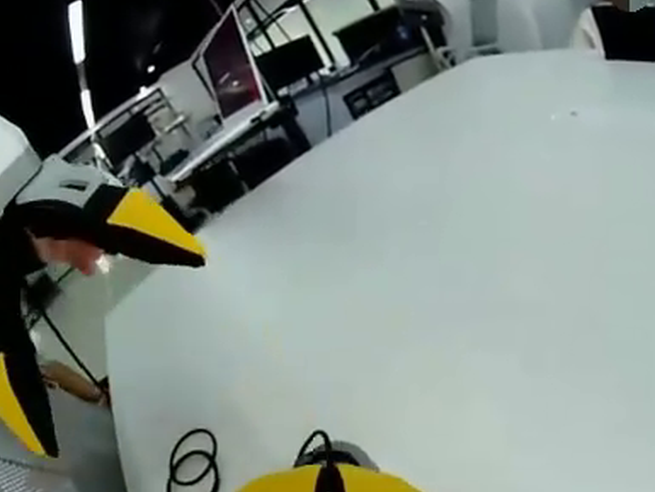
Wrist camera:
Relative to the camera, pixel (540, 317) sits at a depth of 6.6 inches.
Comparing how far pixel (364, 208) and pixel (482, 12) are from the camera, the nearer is pixel (364, 208).
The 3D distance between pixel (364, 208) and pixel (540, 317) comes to 9.0 inches.
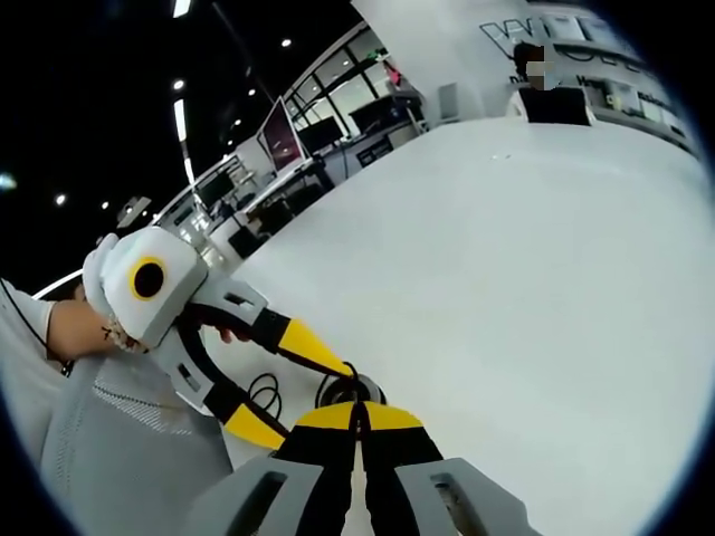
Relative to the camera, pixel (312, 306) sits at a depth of 10.3 inches.
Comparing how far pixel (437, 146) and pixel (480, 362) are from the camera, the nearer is pixel (480, 362).
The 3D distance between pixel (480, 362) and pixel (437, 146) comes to 25.2 inches.
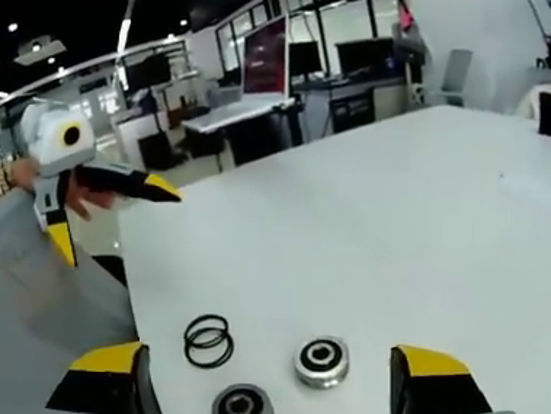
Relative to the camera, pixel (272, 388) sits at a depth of 8.0 inches.
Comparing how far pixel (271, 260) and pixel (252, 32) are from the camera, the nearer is pixel (271, 260).
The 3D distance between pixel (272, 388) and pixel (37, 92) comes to 231.7 inches.
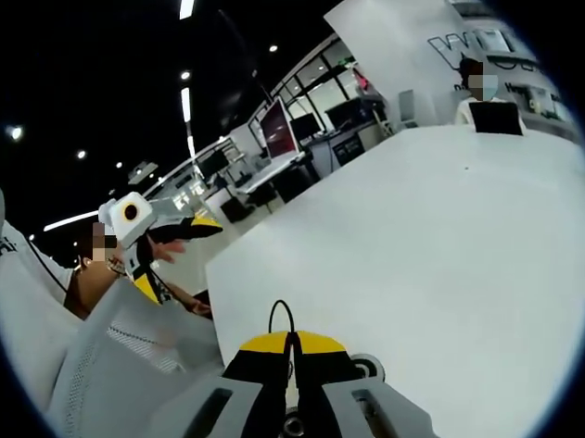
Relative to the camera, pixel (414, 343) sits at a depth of 5.0 inches.
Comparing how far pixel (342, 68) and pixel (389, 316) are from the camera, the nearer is pixel (389, 316).
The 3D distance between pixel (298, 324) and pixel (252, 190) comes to 20.2 inches.
